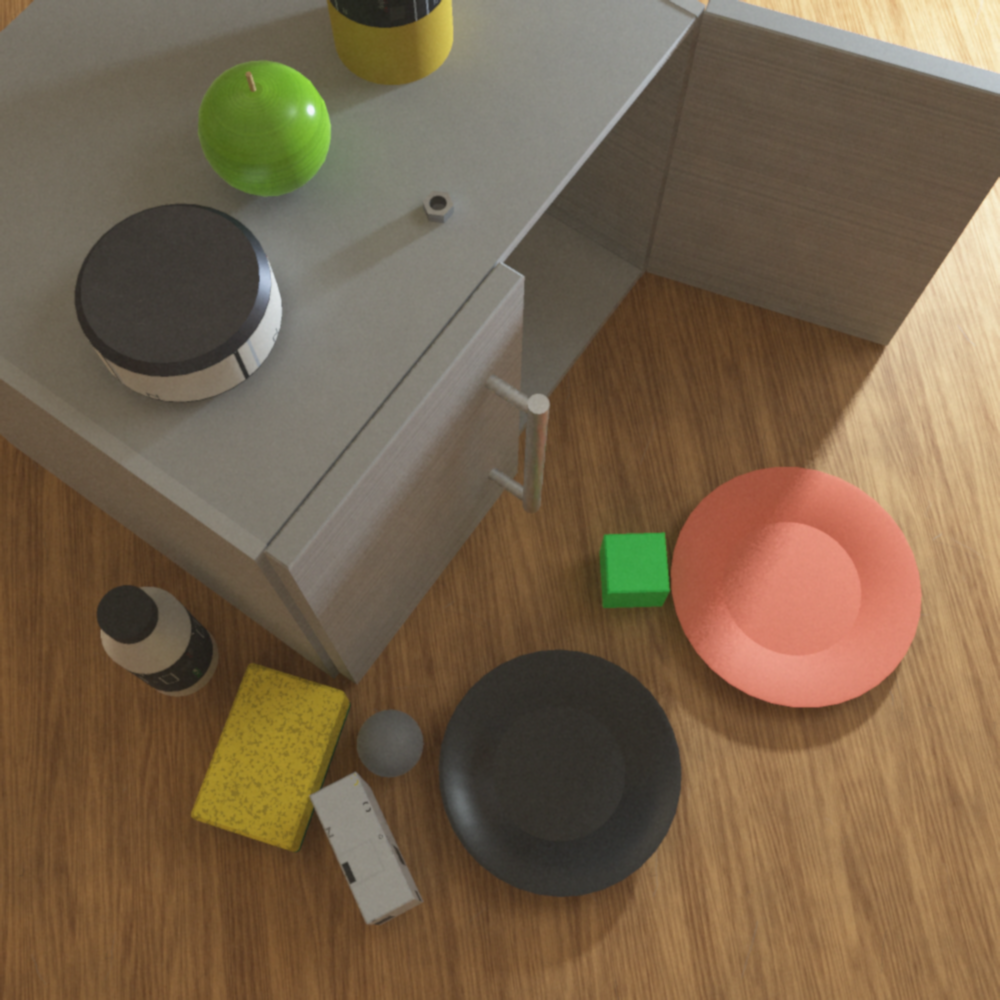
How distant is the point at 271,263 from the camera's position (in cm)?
55.5

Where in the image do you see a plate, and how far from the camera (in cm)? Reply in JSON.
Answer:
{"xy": [796, 587], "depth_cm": 76.4}

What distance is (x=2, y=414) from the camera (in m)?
0.670

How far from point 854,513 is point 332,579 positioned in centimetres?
37.3

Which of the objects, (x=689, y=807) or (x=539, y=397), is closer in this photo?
(x=539, y=397)

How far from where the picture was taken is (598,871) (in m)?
0.693

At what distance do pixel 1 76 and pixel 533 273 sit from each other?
370 millimetres

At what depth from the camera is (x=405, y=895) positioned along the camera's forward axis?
63.0 centimetres

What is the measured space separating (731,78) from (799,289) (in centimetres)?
19.5

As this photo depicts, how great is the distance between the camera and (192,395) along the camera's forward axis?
52.2cm

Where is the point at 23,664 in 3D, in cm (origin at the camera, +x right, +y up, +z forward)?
(-30.1, -10.4, 75.2)

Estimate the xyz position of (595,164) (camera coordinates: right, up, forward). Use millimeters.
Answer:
(62, 216, 766)

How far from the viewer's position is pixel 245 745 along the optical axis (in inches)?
27.55

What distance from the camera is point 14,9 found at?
3.042 feet

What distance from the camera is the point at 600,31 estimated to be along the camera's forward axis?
601mm

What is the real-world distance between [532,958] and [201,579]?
0.306 m

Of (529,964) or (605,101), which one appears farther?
(529,964)

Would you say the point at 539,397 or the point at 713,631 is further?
the point at 713,631

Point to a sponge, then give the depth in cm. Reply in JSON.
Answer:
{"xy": [272, 757], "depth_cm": 69.7}
